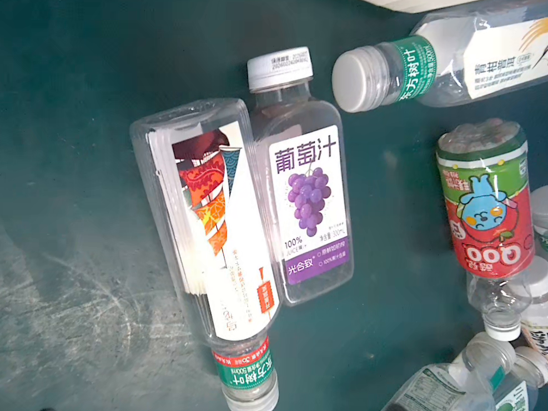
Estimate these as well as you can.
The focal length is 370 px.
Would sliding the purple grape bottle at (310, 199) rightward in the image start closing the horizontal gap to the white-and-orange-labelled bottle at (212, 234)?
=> No
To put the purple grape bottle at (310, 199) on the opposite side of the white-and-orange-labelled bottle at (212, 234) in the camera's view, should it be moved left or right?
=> Left
